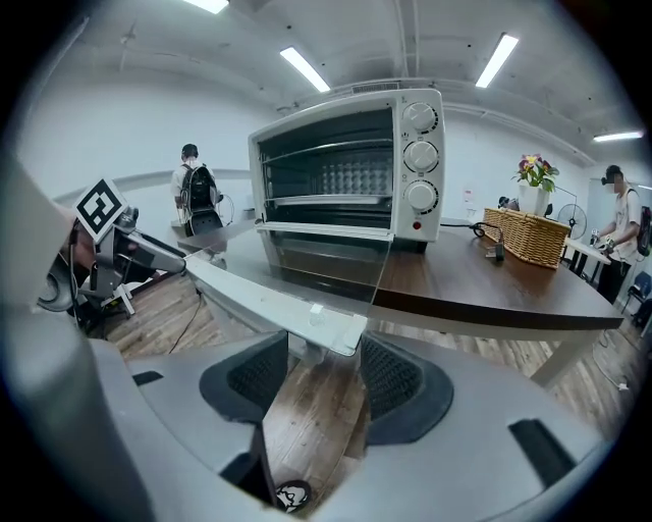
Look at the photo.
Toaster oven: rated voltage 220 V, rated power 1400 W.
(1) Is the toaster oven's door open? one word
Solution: Yes
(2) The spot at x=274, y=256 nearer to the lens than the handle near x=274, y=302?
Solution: No
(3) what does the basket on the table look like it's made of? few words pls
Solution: Woven wicker
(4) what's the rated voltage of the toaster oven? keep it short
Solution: 220 V
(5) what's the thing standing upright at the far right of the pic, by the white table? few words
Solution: A person in a cap
